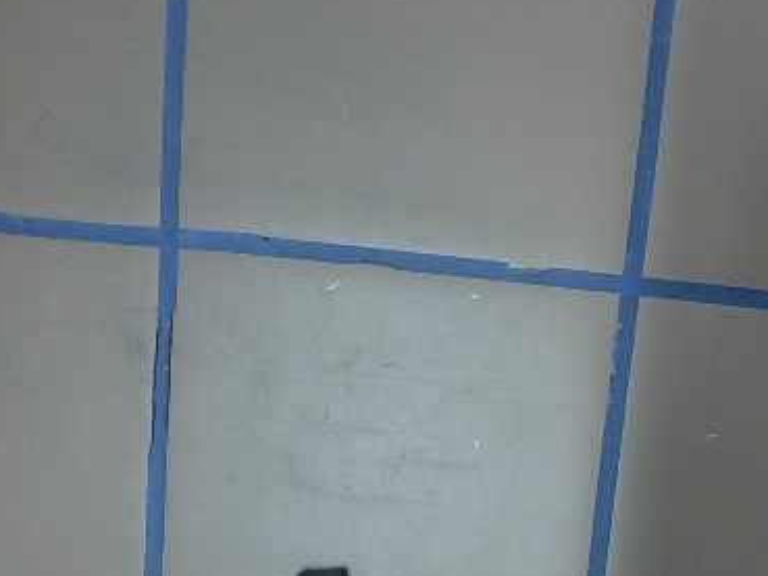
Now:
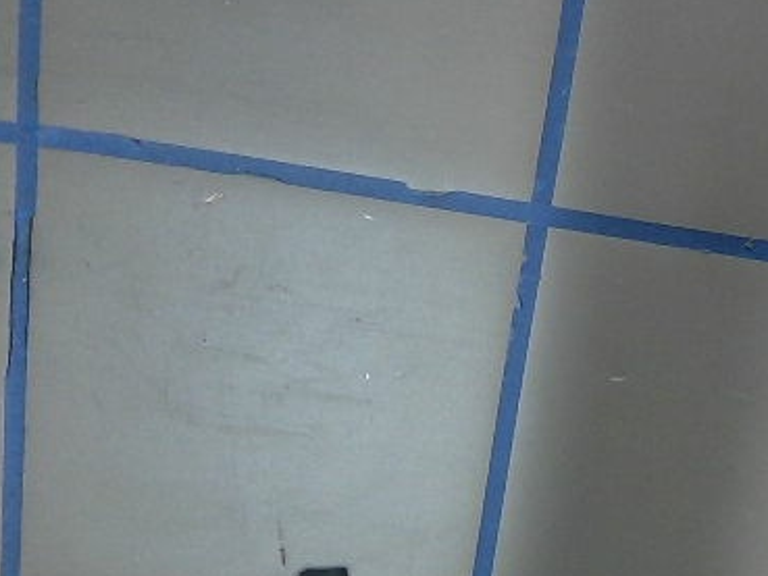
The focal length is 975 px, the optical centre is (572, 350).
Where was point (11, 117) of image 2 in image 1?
[155, 223]
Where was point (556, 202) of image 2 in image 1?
[646, 273]
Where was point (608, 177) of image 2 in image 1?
[694, 248]
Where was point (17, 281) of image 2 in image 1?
[159, 370]
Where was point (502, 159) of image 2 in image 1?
[595, 236]
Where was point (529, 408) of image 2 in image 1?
[629, 467]
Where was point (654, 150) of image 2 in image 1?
[735, 221]
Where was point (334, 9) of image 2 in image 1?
[439, 112]
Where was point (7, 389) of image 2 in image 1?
[149, 470]
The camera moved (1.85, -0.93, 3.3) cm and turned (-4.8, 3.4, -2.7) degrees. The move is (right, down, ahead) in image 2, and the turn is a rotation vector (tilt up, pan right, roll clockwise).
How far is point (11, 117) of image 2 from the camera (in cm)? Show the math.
Match in image 1: (155, 223)
Lens distortion: small
Corrected for the turn = (155, 223) rotated by (4.8, -3.4, 2.7) degrees = (86, 112)
Shift in x = 86 - 11 = 75 px
Pixels from centre = 86 - 572 = -486 px
Depth = (focal length × move right - pixels from centre × move ahead) / shift = (975 × 1.85 - (-486) × 3.3) / 75 = (1803.75 - (-1603.8)) / 75 = 3407.55 / 75 = 45.4 cm
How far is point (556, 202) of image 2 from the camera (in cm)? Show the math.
Match in image 1: (646, 273)
Lens distortion: small
Corrected for the turn = (646, 273) rotated by (4.8, -3.4, 2.7) degrees = (594, 193)
Shift in x = 594 - 556 = 38 px
Pixels from centre = 594 - 572 = 22 px
Depth = (focal length × move right - pixels from centre × move ahead) / shift = (975 × 1.85 - 22 × 3.3) / 38 = (1803.75 - 72.6) / 38 = 1731.15 / 38 = 45.6 cm
